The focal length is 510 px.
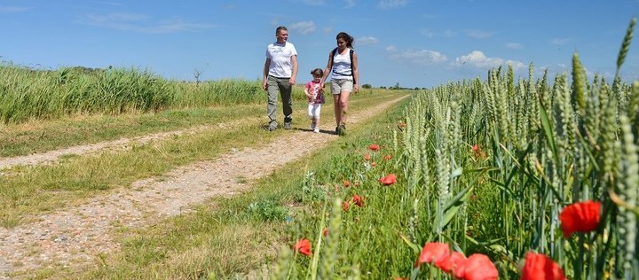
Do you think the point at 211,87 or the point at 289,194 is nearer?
the point at 289,194

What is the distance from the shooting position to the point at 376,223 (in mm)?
2689

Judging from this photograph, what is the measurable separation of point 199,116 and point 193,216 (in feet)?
30.7

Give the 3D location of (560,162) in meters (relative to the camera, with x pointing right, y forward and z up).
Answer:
(0.51, 1.07, -0.05)

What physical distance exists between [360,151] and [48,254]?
165 inches

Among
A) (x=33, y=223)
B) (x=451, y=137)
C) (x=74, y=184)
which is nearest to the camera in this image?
(x=451, y=137)

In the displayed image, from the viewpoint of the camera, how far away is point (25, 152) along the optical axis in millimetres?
7238

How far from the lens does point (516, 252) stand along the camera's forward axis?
182cm

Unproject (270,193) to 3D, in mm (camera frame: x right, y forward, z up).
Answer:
(-454, 4699, -495)

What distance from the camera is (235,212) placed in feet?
13.5

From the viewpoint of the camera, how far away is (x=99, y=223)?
4152 millimetres

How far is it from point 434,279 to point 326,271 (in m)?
0.89

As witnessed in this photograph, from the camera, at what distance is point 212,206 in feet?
15.6

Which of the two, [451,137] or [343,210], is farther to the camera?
[343,210]

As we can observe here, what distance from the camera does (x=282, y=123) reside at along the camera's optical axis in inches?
500

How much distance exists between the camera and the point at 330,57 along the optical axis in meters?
9.84

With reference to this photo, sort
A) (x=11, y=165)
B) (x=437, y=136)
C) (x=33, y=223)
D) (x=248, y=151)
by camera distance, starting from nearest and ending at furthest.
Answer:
(x=437, y=136), (x=33, y=223), (x=11, y=165), (x=248, y=151)

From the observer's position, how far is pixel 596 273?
3.14ft

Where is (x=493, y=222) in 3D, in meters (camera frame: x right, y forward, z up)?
(0.81, 2.37, -0.39)

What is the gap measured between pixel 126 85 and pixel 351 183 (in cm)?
1172

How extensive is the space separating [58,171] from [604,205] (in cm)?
596

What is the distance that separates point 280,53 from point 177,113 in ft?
15.5

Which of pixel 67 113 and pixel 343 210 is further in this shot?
pixel 67 113
